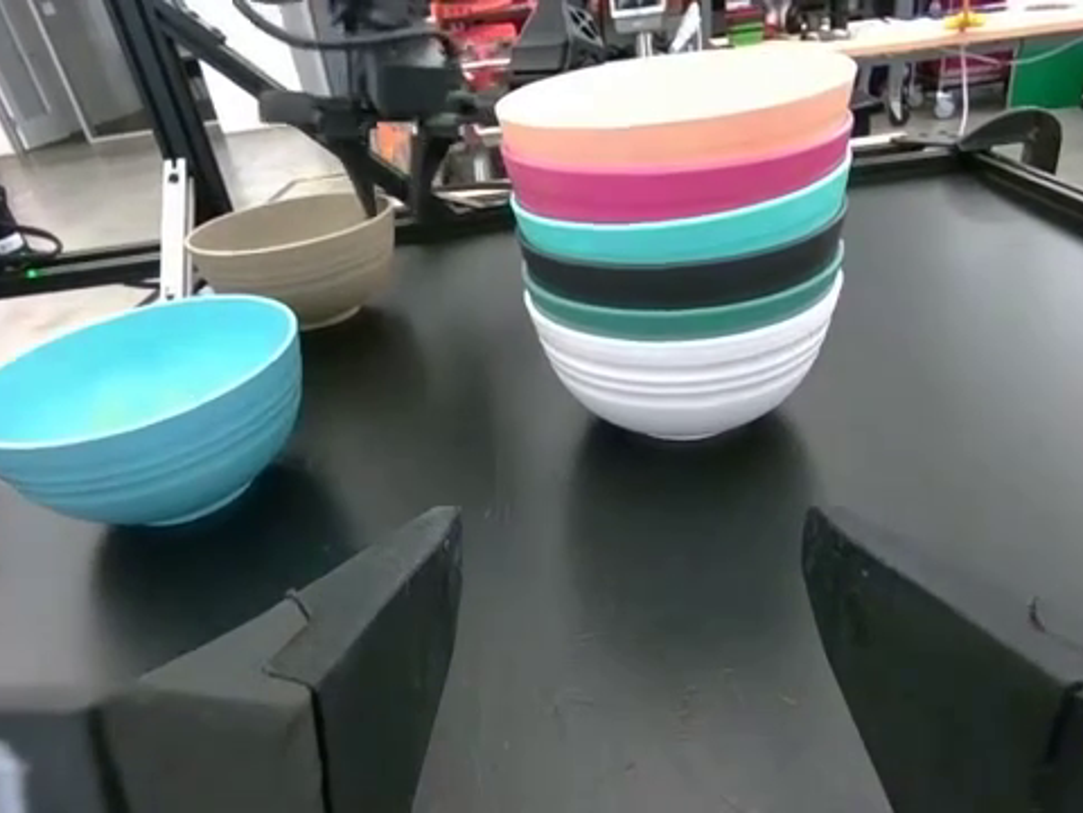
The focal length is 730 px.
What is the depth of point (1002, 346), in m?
0.41
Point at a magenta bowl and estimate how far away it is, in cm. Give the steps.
Position in the image: (565, 193)
Edges: (513, 188), (839, 163)
Size in the image = √((839 − 513)² + (188 − 163)²) = 327 px
Real size ≈ 12.5 cm
Depth = focal length × real size ÷ size in the image = 730 × 12.5 ÷ 327 = 27.9 cm
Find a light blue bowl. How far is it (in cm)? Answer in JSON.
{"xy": [109, 459], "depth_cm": 29.4}
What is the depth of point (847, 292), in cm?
49.4
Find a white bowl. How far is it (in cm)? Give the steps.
Position in the image: (680, 391)
Edges: (556, 370), (818, 352)
Size in the image = √((818 − 556)² + (370 − 352)²) = 263 px
Real size ≈ 11.4 cm
Depth = focal length × real size ÷ size in the image = 730 × 11.4 ÷ 263 = 31.6 cm
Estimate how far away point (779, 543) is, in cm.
30.0
